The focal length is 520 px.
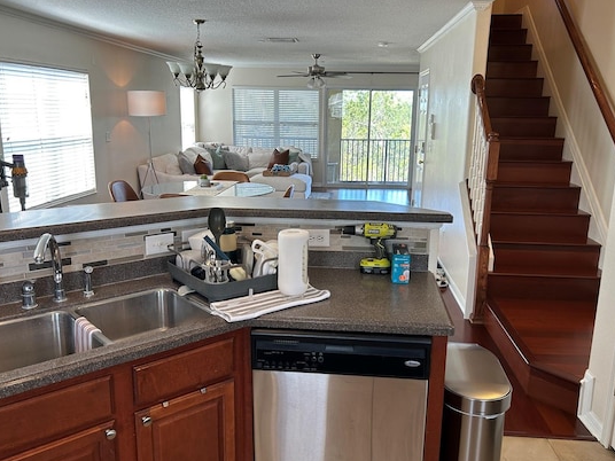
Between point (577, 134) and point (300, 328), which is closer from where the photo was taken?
point (300, 328)

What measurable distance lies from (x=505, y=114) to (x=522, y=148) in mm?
588

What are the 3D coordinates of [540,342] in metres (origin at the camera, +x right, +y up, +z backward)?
(1.39, -0.67, -3.10)

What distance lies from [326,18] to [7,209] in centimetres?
333

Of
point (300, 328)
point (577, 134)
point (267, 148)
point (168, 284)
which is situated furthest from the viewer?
point (267, 148)

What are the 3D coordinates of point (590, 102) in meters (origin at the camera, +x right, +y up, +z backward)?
(2.31, 1.04, -4.25)

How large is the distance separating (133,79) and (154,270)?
6.04 meters

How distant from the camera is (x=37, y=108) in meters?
5.23

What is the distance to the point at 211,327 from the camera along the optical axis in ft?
5.41

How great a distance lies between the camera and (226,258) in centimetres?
194

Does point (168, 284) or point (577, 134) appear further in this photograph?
point (577, 134)

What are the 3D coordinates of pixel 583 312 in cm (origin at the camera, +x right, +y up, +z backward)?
(187, -56, -352)

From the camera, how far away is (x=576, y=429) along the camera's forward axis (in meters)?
2.59

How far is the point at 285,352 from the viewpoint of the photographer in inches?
67.6

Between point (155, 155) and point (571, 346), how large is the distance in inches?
270

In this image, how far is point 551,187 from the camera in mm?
4255

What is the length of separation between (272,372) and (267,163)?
8558mm

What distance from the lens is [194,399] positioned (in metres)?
1.66

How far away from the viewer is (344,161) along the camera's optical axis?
10.8 meters

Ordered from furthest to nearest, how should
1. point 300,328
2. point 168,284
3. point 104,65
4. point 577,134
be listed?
1. point 104,65
2. point 577,134
3. point 168,284
4. point 300,328

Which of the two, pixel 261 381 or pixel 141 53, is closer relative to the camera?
pixel 261 381

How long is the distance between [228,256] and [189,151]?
7.26 meters

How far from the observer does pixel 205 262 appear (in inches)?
76.3
